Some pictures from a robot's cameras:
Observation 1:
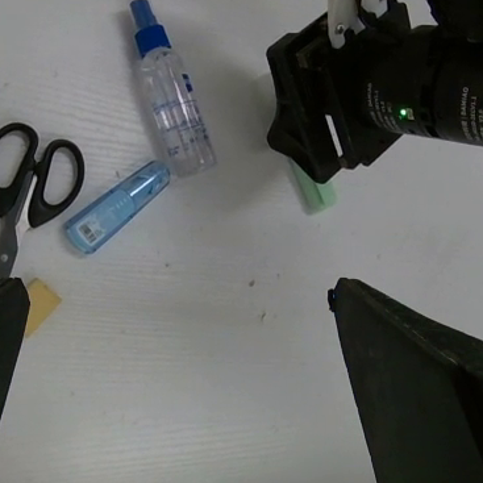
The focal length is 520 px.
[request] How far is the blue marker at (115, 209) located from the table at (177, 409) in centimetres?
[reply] About 14.8 cm.
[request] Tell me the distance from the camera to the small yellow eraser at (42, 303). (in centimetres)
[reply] Around 32.4 cm.
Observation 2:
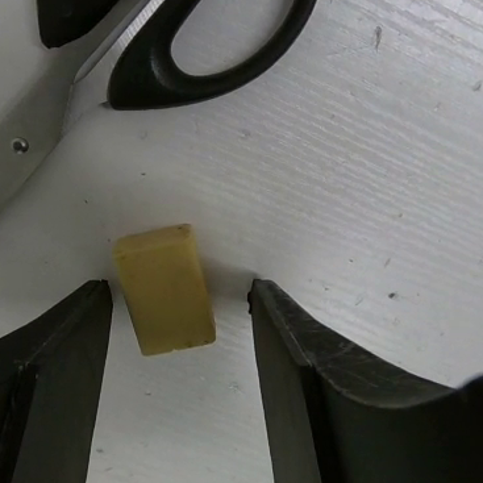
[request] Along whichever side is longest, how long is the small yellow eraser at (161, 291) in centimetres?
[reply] I'd say 3.5 cm.
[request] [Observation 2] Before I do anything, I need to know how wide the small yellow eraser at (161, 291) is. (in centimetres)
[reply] Maybe 2.3 cm.
